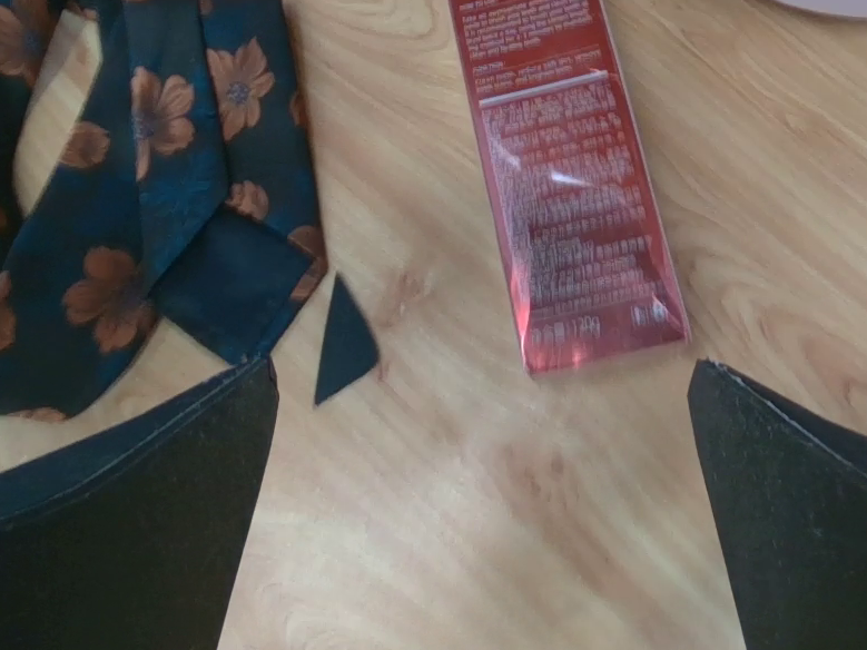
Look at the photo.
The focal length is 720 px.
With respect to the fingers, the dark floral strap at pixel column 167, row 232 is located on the left.
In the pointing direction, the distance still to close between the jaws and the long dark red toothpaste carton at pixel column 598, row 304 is 6.8 centimetres.
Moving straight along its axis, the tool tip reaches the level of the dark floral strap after 12.9 centimetres.
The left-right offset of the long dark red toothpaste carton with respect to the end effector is 3.9 centimetres right.
